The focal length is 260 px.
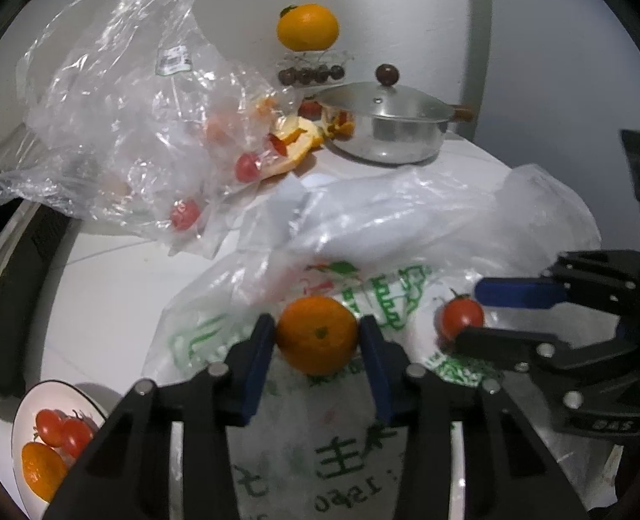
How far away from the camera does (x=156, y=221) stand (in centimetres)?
19.6

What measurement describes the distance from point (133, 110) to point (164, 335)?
0.174 metres

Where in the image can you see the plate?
(23, 410)

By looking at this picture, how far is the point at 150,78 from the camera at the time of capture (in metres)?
0.138

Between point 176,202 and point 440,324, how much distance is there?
0.212 m

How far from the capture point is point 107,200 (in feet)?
0.591

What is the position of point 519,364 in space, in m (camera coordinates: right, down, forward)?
(0.088, 0.046, 0.080)

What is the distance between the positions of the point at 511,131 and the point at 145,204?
0.602m

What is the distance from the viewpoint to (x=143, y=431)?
0.044m

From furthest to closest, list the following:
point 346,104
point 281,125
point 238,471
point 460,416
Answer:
point 281,125 → point 346,104 → point 238,471 → point 460,416

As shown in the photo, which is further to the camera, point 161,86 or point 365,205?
point 161,86

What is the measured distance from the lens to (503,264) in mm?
140

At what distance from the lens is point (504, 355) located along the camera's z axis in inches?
3.45

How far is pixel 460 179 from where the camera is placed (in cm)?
25.6

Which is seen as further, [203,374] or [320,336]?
[320,336]

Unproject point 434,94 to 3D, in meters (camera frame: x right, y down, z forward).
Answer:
(0.323, -0.463, 0.558)

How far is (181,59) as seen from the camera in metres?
0.146

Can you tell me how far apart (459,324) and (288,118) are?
30.6 centimetres
